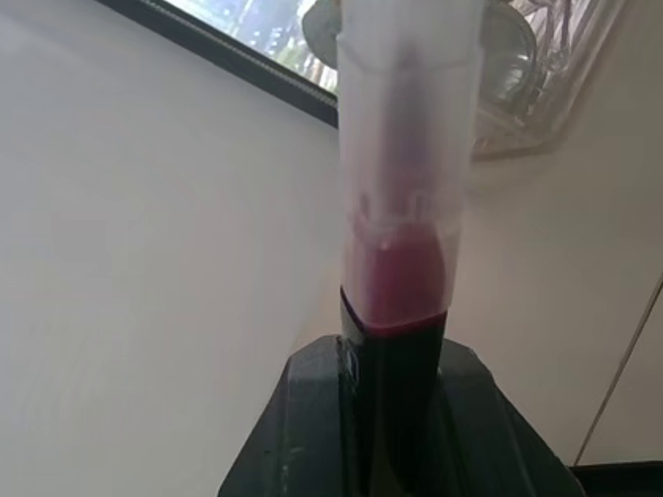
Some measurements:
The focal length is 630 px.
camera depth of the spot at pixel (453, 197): 65 millimetres
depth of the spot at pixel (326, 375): 78 millimetres
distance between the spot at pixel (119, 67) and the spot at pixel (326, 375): 563 millimetres
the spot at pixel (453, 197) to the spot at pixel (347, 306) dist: 18 millimetres
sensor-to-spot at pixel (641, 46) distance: 288 millimetres
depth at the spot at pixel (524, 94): 324 millimetres
